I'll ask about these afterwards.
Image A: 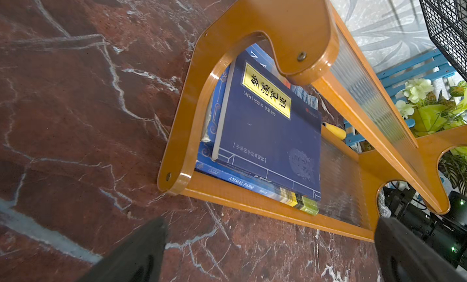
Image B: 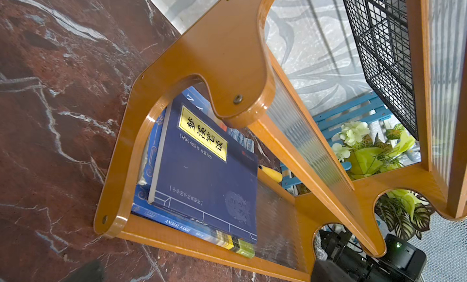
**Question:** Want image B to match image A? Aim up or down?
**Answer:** down

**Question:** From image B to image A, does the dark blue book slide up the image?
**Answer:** yes

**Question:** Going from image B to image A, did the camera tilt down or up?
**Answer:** down

